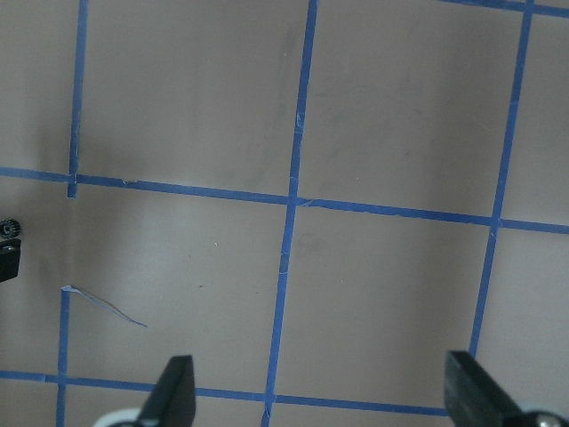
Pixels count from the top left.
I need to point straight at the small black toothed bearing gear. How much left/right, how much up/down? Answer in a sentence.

Before approaching the small black toothed bearing gear, the arm must first move 31.8cm to the left and 0.7cm up.

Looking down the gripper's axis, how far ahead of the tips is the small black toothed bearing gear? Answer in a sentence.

The fingertips would come level with the small black toothed bearing gear after a forward move of 29.8cm.

